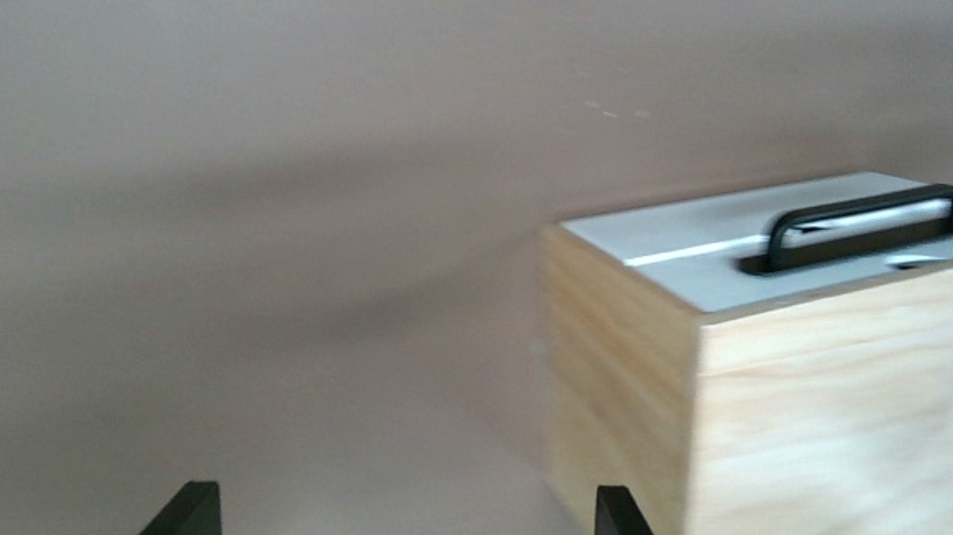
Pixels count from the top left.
range to the handle at (863, 204) from gripper tips (m): 0.373
